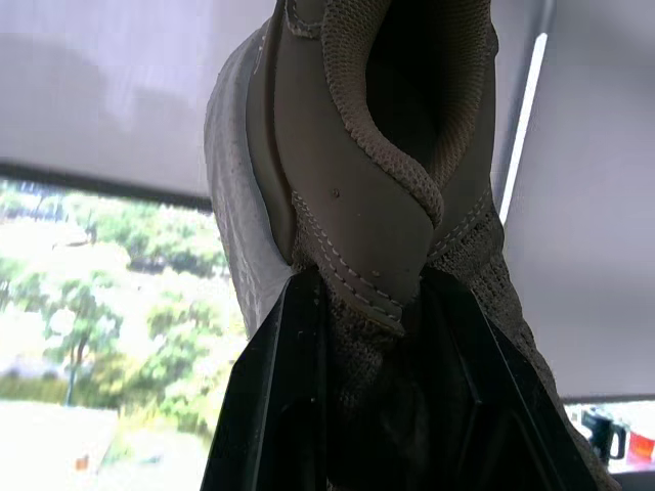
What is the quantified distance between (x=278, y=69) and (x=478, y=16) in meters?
0.045

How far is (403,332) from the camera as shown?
7.4 centimetres

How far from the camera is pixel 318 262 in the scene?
0.081 meters

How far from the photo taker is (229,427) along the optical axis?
0.061m

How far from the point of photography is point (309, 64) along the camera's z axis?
0.254 feet

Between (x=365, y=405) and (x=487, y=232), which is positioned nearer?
(x=365, y=405)

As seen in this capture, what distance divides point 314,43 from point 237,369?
61mm

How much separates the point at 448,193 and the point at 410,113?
0.084ft

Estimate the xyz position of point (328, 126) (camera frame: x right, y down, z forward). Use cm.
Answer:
(0.0, -2.2, 7.5)

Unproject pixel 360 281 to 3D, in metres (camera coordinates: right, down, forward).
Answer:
(0.006, 0.007, 0.073)

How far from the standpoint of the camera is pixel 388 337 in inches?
2.91

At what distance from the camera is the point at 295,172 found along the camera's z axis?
82 mm

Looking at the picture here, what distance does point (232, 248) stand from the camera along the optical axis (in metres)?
0.120

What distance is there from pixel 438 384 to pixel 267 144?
0.202 feet

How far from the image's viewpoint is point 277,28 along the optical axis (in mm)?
85

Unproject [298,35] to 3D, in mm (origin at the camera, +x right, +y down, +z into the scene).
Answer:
(-6, -41, 79)

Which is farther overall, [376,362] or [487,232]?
[487,232]

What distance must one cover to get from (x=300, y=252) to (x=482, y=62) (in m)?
0.059

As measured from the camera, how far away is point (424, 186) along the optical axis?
7.2 centimetres
